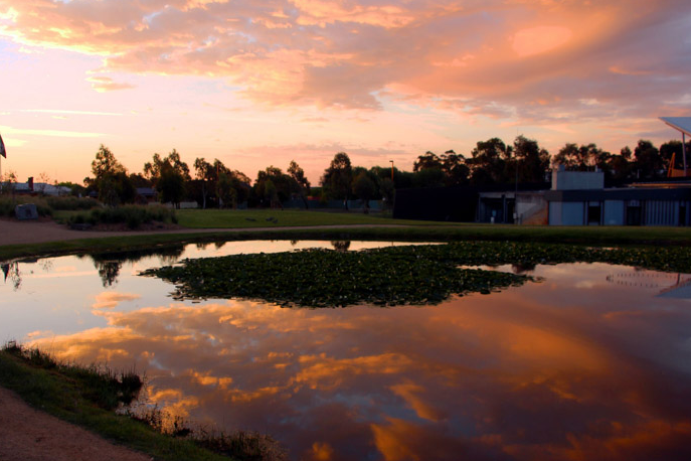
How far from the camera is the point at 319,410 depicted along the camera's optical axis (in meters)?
7.03

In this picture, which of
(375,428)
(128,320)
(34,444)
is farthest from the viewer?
(128,320)

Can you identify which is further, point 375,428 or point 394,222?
point 394,222

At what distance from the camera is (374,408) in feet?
23.3

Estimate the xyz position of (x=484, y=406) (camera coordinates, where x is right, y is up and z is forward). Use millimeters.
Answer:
(1946, -2464, 7109)

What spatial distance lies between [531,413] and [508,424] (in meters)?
0.50

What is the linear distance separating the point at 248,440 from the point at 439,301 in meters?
8.41

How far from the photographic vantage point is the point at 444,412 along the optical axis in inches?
274

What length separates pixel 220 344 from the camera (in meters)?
9.89

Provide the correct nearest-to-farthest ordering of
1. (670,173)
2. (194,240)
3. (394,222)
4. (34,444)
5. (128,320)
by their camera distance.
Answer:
(34,444), (128,320), (194,240), (394,222), (670,173)

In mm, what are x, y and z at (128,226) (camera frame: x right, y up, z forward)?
(-14112, 211, 33267)

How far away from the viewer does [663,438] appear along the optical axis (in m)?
6.21

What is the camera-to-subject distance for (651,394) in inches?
295

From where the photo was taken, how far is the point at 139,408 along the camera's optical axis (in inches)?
280

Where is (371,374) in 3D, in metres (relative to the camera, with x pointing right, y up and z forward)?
(0.43, -2.37, 8.33)

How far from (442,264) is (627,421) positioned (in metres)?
13.0

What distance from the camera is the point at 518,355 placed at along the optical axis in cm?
921

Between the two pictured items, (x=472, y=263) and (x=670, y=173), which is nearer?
(x=472, y=263)

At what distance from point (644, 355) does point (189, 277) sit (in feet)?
43.4

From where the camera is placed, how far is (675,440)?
6.16 meters

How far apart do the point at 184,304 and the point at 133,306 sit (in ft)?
4.28

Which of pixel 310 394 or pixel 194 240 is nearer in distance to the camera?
pixel 310 394

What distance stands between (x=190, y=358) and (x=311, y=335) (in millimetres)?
2470
